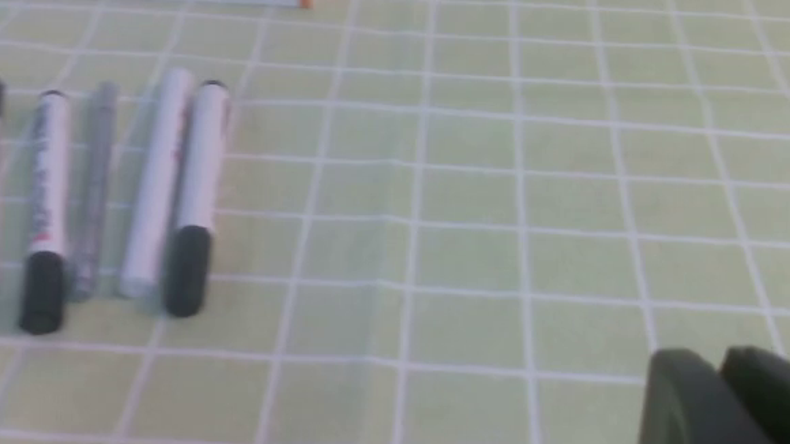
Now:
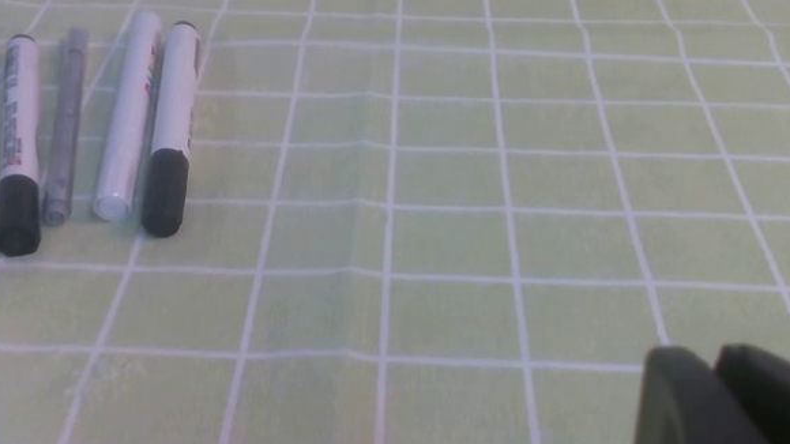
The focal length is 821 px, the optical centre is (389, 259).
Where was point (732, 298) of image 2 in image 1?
hidden
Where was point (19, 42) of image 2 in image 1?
[51, 101]
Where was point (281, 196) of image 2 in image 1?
[301, 274]
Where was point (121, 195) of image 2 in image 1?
[146, 274]
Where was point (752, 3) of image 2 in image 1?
[785, 67]
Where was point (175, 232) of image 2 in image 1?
[196, 312]
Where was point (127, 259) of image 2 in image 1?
[149, 340]
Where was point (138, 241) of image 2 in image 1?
[160, 321]
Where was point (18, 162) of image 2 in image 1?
[46, 237]
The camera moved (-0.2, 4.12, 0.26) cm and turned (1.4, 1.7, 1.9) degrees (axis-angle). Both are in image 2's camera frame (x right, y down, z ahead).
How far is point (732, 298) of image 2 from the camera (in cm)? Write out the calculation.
Same point in image 1: hidden, so can't triangulate
Depth by eye ≈ 29.3 cm
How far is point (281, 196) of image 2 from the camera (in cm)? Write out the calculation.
Same point in image 1: (301, 274)
Lens distortion: small
With the camera's turn undone = (301, 274) rotated by (-1.4, -1.7, -1.9) degrees = (277, 297)
Disparity in y = 297 - 196 = 101 px
Pixels from centre = 297 - 259 = 38 px
Depth = (focal length · move down - pixels from centre · move ahead) / disparity = (821 · 4.12 - 38 · 0.26) / 101 = (3382.52 - 9.88) / 101 = 3372.64 / 101 = 33.4 cm
